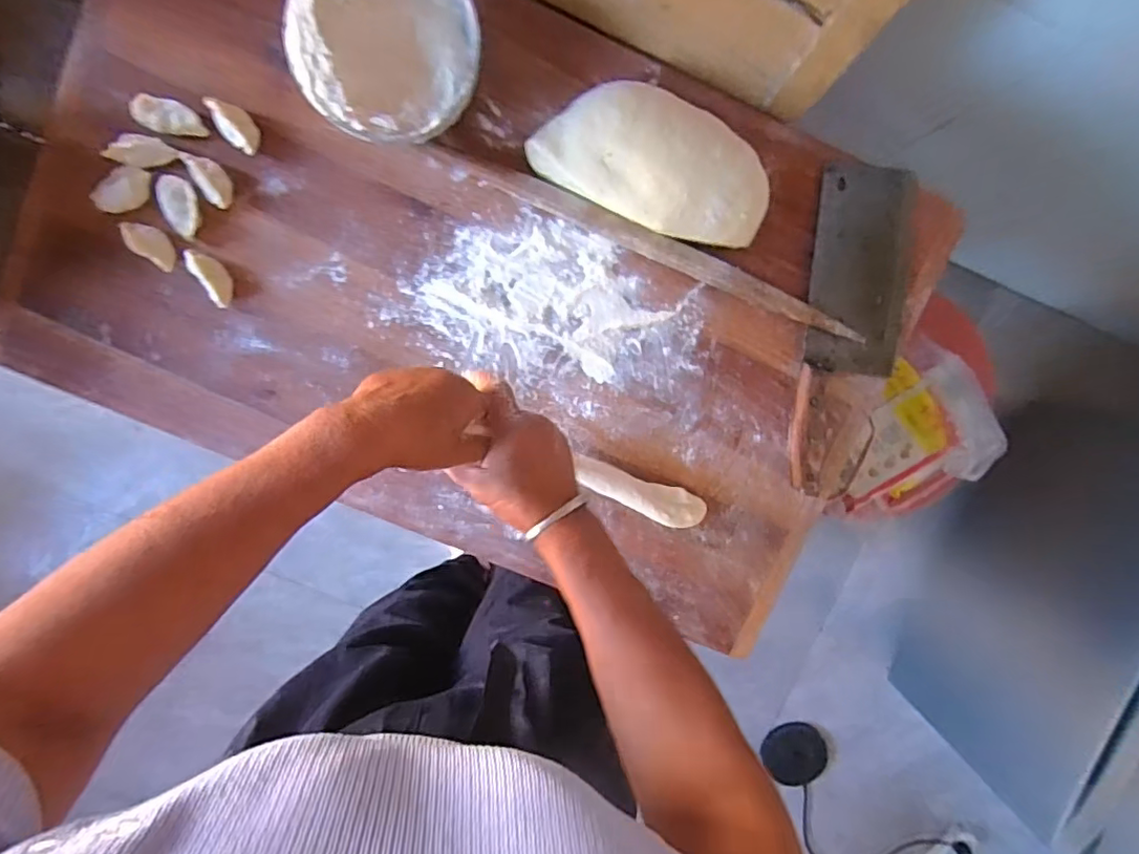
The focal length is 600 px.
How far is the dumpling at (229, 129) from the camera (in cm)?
51.9
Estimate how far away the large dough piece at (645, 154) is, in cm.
52.3
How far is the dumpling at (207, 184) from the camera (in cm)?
52.2
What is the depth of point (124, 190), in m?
0.519
